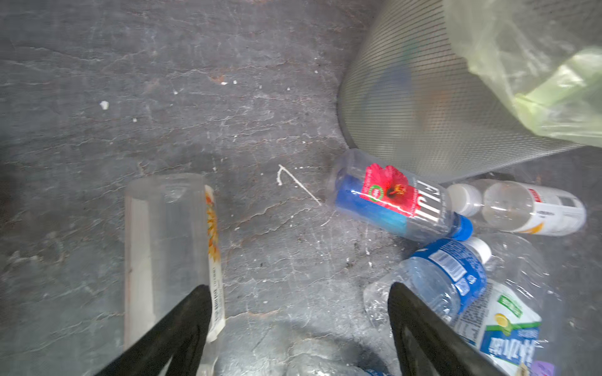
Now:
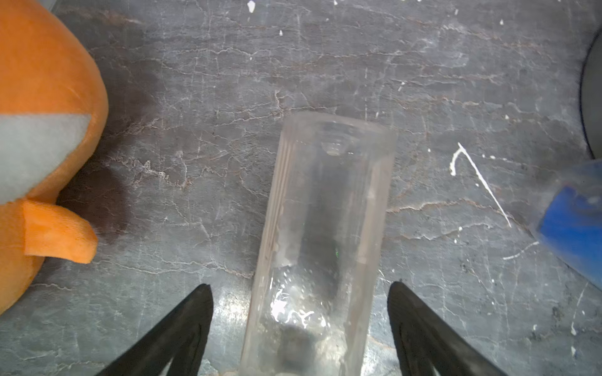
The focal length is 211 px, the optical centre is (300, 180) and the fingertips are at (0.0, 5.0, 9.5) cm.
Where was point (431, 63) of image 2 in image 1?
[251, 120]
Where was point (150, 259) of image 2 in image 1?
[33, 338]
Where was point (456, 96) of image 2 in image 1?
[271, 137]
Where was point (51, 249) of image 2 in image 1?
out of view
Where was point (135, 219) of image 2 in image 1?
[9, 309]
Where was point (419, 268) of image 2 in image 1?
[272, 251]
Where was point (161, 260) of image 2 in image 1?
[46, 334]
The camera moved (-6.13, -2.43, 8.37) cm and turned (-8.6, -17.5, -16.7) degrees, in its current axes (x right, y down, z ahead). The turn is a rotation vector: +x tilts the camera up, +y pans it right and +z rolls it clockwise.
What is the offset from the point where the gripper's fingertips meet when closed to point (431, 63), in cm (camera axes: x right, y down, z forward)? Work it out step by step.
Match in image 1: (251, 120)
Lens distortion: small
With the camera's turn undone = (251, 120) rotated by (8.6, 17.5, 16.7) degrees = (340, 82)
Disparity in x = 340 − 431 = -91 px
Pixels from centre = 340 − 300 = 40 px
Depth = (focal length × move right − pixels from centre × move ahead) / disparity = (211 × (-6.13) − 40 × 8.37) / (-91) = (-1293.43 − 334.8) / (-91) = -1628.23 / (-91) = 17.9 cm
Right of the camera ≈ 11.2 cm
Down from the camera ≈ -9.4 cm
From the fingertips = (right, down, depth) − fingertips = (11.2, -9.4, 17.9) − (0.0, 5.0, 9.5) = (11.2, -14.4, 8.4) cm
Is that point where the fingertips would close? no
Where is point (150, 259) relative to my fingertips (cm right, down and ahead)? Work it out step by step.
Match in image 1: (33, 338)
Lens distortion: small, but non-square pixels can throw off triangulation
Depth by eye ≈ 15.4 cm
Right of the camera ≈ -11.0 cm
Down from the camera ≈ 5.4 cm
From the fingertips = (right, down, depth) − fingertips = (-11.0, 5.4, 15.4) − (0.0, 5.0, 9.5) = (-11.0, 0.4, 5.9) cm
Is that point where the fingertips would close? no
